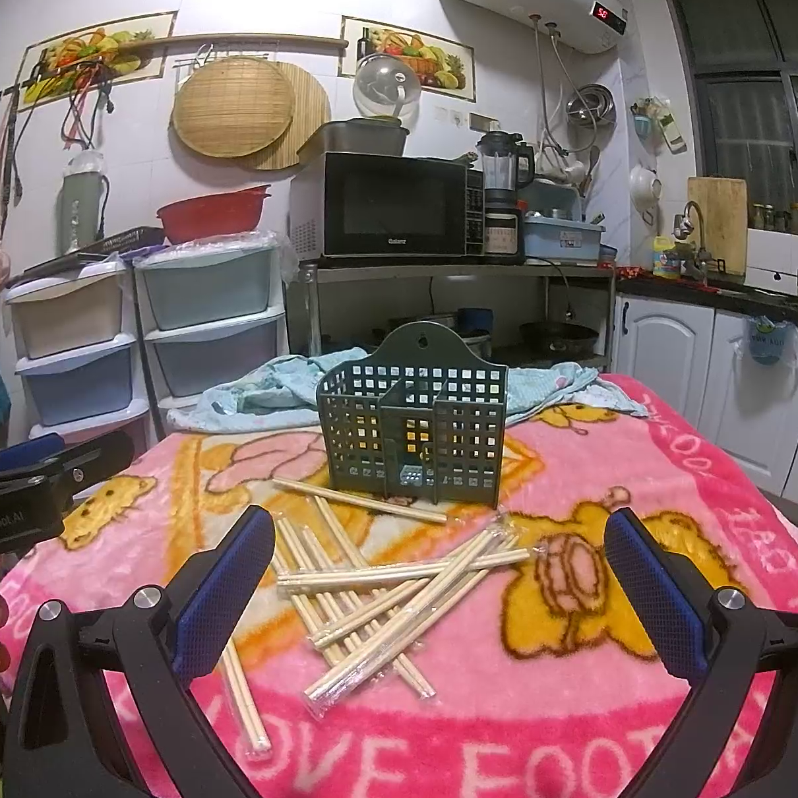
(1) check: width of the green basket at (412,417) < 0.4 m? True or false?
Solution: True
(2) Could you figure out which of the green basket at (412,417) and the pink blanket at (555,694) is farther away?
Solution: green basket
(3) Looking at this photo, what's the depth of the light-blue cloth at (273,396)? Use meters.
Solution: 0.597
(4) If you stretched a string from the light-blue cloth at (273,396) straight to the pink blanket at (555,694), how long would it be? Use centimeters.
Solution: 55.6
